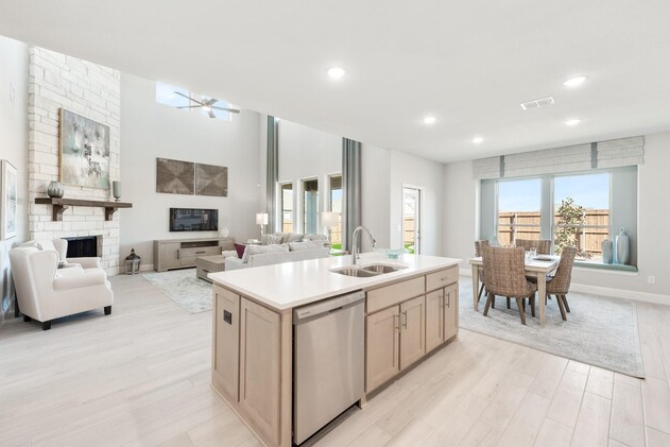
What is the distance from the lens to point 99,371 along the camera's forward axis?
2.42 m

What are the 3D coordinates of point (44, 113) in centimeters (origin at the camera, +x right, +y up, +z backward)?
(-474, 180, -467)

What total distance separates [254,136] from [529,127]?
7.32 metres

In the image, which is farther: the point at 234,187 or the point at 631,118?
the point at 234,187

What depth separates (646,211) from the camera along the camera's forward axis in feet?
15.0

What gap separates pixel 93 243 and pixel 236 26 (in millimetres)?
5977

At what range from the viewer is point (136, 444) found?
1646 millimetres

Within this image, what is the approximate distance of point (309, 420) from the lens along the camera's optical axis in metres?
1.64

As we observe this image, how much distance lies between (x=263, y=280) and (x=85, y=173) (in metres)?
5.66

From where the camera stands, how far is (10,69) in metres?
3.68

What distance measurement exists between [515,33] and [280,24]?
1671mm

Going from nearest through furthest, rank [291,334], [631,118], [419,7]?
1. [291,334]
2. [419,7]
3. [631,118]

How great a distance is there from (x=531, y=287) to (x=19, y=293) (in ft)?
20.4

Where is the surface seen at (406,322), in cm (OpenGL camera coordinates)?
(57, -79, -230)

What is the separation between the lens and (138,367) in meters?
2.47

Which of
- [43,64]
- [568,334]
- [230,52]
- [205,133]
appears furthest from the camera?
[205,133]

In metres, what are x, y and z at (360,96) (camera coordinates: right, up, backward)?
(0.28, 1.42, -3.21)

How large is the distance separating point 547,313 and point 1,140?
7.07 meters

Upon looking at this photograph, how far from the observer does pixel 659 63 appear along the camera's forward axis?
244 cm

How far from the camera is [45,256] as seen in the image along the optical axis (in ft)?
10.5

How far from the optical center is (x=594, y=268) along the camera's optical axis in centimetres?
505

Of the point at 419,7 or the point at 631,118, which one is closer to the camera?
the point at 419,7

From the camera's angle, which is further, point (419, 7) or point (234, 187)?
point (234, 187)
